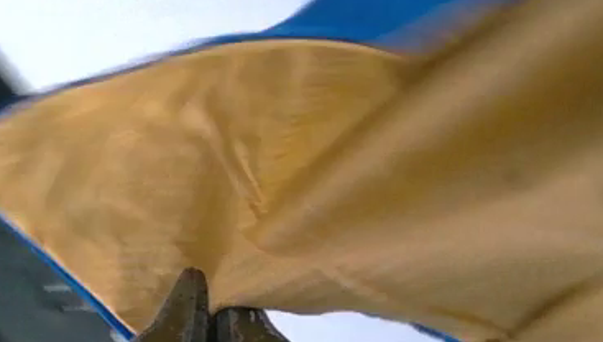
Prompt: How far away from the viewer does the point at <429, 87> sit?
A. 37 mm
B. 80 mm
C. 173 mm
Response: C

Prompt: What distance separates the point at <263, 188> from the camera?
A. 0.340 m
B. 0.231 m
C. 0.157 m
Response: C

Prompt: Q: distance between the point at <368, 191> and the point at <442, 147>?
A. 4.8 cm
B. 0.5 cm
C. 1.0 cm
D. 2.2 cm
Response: D

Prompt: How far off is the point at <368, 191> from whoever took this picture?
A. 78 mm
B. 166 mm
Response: B

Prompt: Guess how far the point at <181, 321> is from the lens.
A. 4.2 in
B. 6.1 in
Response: A

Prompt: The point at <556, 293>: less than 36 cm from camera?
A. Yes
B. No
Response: A

